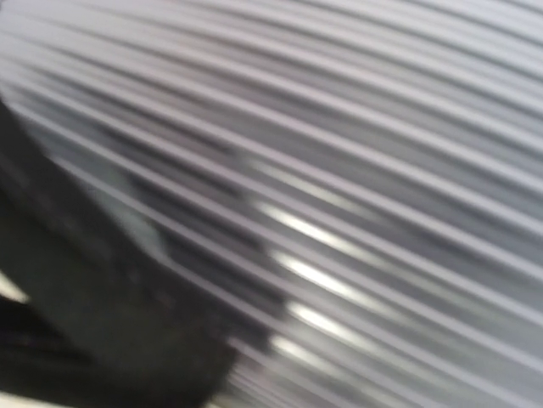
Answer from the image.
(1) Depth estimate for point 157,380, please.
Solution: approximately 48 mm
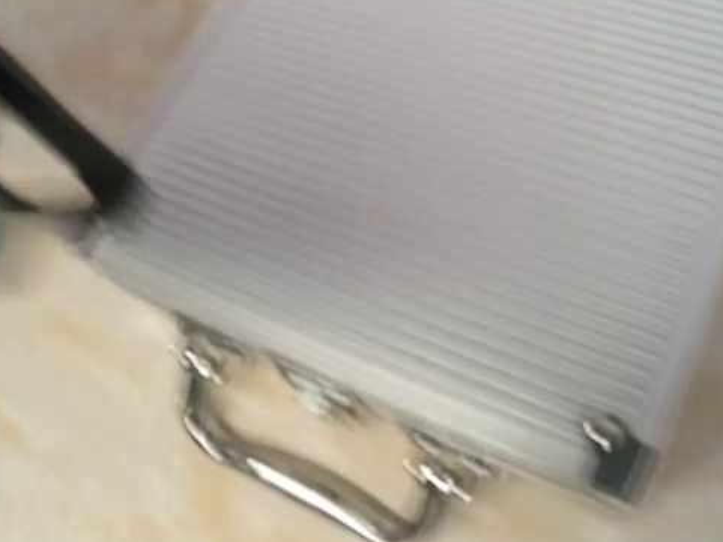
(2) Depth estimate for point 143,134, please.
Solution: approximately 266 mm
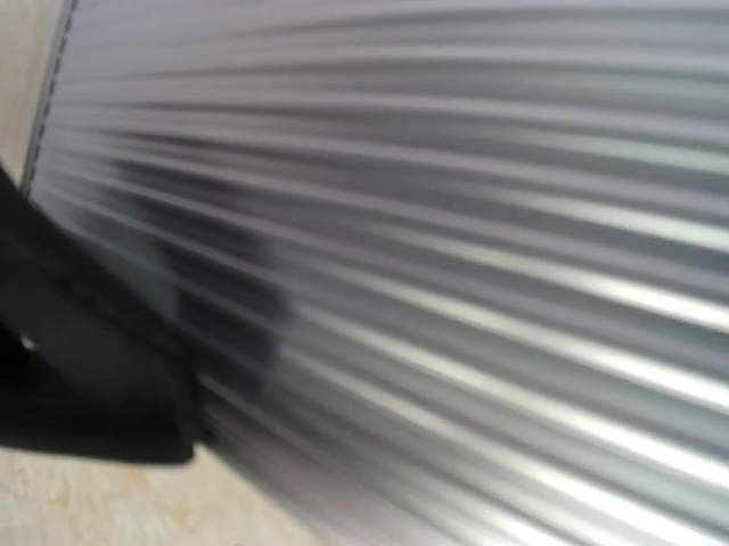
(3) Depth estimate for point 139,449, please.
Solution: approximately 64 mm
